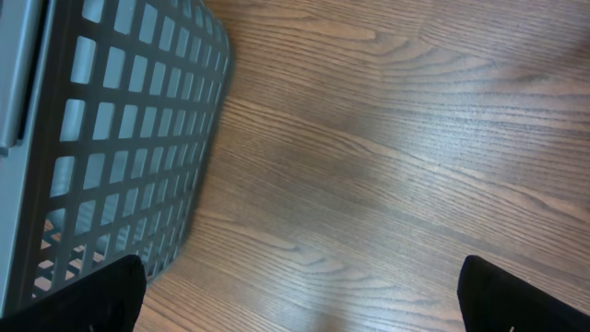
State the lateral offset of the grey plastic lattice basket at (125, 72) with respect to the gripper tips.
Left: 11.6 cm.
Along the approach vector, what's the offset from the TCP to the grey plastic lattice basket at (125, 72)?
14.0 cm.
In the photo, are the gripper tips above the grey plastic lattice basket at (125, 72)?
No.
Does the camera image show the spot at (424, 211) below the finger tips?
No.
